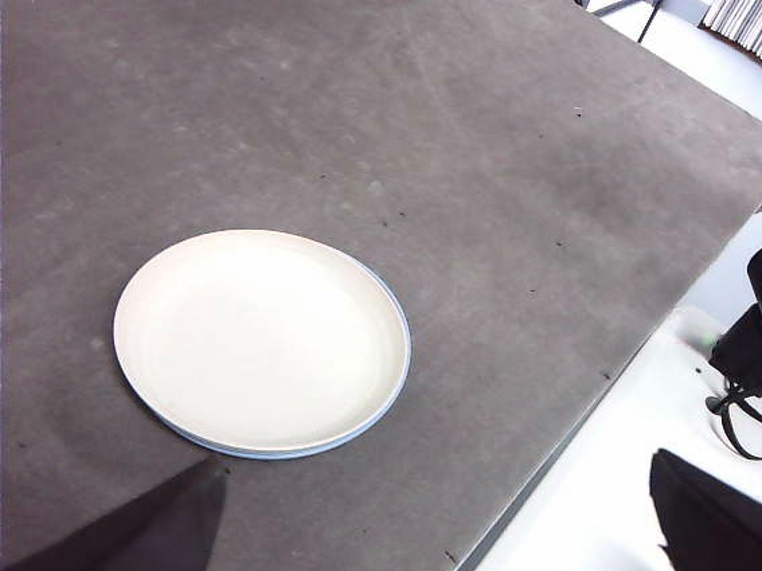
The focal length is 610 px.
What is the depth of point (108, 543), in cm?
8.8
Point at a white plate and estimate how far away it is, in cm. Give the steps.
Pixel: (258, 339)
Opposite edges: (114, 343), (409, 343)
Span in the image = 409 - 114 = 295 px
Physical span: about 21.1 cm
Distance from the camera = focal length * physical span / span in the image = 610 * 21.1 / 295 = 43.6 cm
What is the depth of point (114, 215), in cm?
51.2
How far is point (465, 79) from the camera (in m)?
0.787
